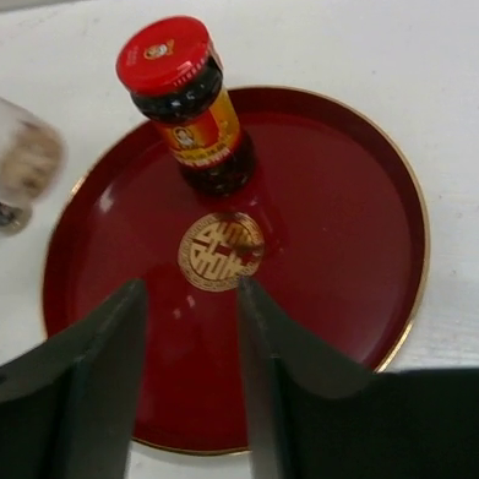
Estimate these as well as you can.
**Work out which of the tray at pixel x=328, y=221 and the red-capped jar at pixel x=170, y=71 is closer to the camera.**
The red-capped jar

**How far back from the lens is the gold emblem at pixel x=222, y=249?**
38.1 cm

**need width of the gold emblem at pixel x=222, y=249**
6.8 cm

